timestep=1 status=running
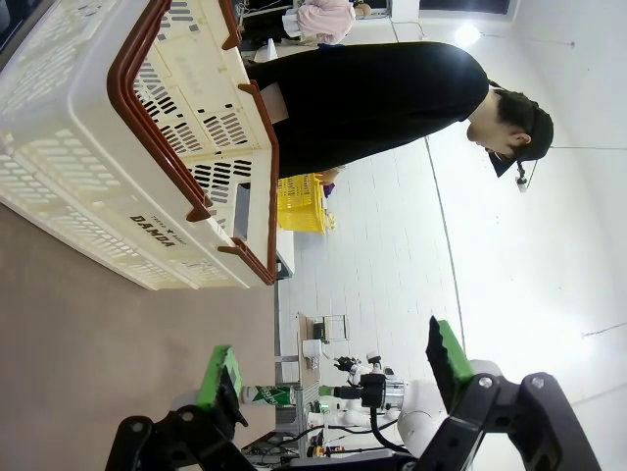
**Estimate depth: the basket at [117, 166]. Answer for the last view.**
0.21 metres.

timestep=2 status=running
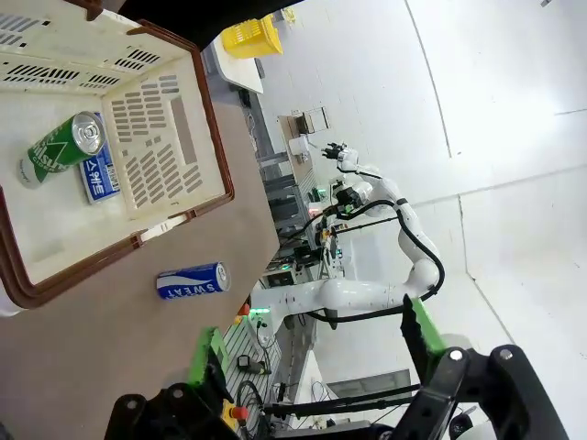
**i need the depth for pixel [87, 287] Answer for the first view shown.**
0.37 metres.

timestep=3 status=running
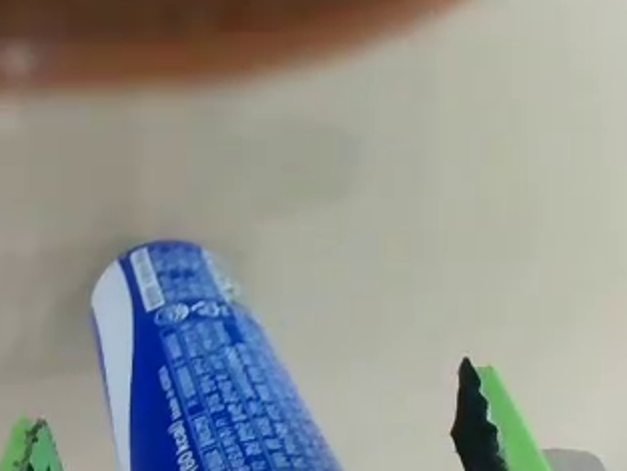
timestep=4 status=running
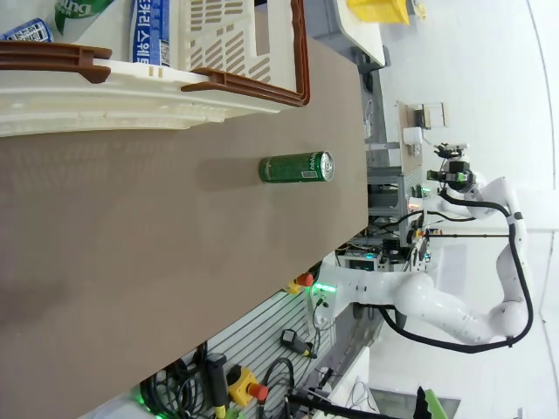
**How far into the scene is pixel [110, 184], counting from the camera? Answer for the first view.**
0.24 metres.

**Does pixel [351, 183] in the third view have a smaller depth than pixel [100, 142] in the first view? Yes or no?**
No.

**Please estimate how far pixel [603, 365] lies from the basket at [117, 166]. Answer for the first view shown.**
5.08 metres.

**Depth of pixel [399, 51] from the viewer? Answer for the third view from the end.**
3.48 metres.

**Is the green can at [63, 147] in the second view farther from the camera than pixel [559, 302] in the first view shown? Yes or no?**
No.

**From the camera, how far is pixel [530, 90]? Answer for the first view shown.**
4.27 metres.

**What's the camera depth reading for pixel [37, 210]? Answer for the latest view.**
0.20 metres.

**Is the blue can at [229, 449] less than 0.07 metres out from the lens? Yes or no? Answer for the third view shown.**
No.

